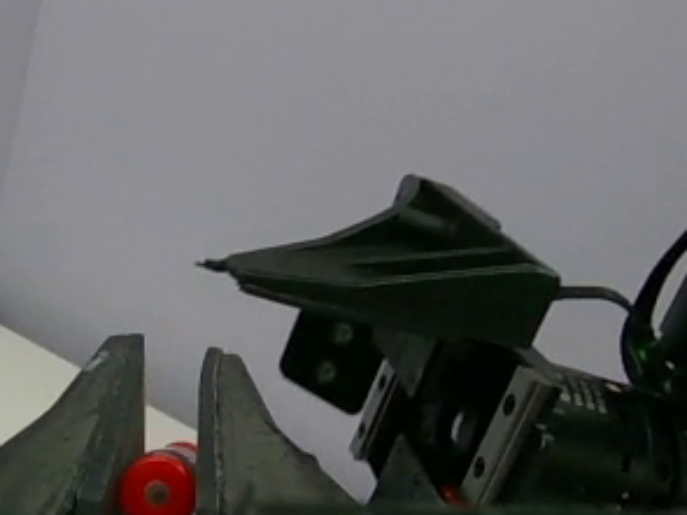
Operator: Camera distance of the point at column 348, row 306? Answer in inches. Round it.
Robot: Maybe 9 in.
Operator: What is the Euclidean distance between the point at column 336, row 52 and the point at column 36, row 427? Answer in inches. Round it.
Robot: approx 28 in
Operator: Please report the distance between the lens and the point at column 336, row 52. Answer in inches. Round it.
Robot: Somewhere near 31 in.
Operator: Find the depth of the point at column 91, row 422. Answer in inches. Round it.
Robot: The depth is 4 in.
